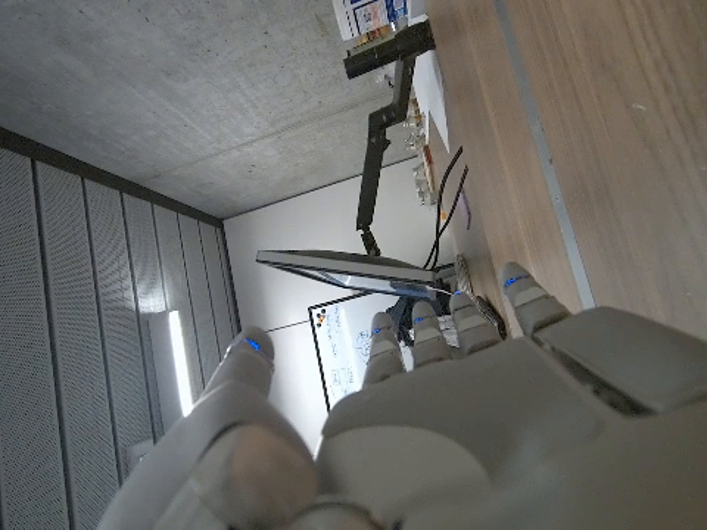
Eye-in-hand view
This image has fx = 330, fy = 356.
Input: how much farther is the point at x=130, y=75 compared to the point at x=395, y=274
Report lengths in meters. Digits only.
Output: 0.61
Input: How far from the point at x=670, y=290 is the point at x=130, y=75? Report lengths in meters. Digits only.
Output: 1.56
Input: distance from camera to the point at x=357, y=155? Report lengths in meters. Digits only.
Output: 2.19
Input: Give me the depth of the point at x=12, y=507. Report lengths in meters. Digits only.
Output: 1.06
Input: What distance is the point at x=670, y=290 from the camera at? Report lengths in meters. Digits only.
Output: 0.16
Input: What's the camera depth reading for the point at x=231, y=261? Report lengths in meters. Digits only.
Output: 2.64
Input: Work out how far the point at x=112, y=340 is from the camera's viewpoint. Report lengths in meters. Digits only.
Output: 1.53
